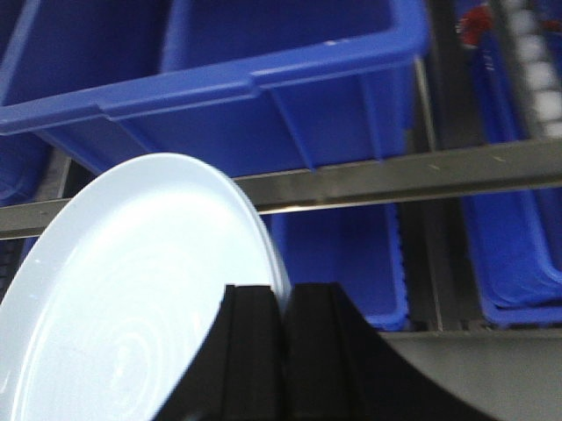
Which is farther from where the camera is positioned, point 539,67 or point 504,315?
point 504,315

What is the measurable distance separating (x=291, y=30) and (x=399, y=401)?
0.573 m

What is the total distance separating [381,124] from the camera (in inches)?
14.69

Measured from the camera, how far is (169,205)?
0.188 metres

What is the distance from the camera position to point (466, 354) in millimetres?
1121

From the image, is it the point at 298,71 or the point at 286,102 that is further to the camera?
the point at 286,102

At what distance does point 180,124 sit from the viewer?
0.364 meters

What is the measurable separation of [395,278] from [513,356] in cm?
45.7

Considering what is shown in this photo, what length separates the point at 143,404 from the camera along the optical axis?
0.536ft

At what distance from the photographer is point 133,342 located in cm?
17.5

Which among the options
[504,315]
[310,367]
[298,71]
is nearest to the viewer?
[310,367]

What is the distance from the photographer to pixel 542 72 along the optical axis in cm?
42.6

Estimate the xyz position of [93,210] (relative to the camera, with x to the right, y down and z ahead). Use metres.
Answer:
(-0.089, 0.006, 0.207)

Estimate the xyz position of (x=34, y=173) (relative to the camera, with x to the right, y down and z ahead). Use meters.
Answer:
(-0.314, -0.030, 0.558)

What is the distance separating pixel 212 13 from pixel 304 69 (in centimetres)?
39.7

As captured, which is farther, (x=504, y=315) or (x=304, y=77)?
(x=504, y=315)

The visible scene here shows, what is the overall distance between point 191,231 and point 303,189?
28.9 cm

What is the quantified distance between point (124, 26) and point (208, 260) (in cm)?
51.3

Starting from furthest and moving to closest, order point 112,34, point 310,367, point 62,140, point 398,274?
point 398,274 > point 112,34 > point 62,140 > point 310,367

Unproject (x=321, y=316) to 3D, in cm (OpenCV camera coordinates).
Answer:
(0.9, 2.8, 10.0)

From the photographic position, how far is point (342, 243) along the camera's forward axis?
39.54 inches

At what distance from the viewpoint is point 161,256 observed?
0.181 m

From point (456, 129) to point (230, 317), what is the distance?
0.435m
